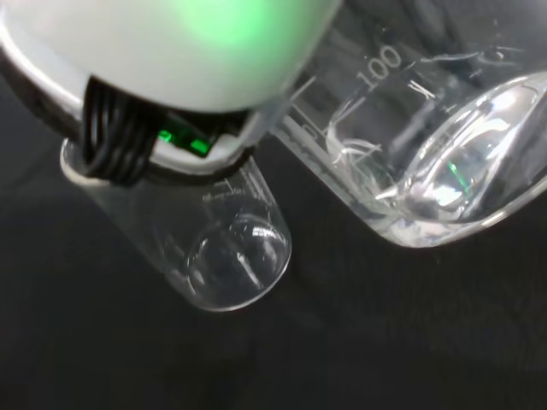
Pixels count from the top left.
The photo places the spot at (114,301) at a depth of 28.4cm.
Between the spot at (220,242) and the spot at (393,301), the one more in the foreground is the spot at (393,301).
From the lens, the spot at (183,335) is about 25.5cm away.
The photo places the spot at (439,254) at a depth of 23.9cm.
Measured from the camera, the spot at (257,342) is 24.0cm away.
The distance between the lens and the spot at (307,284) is 25.1cm.
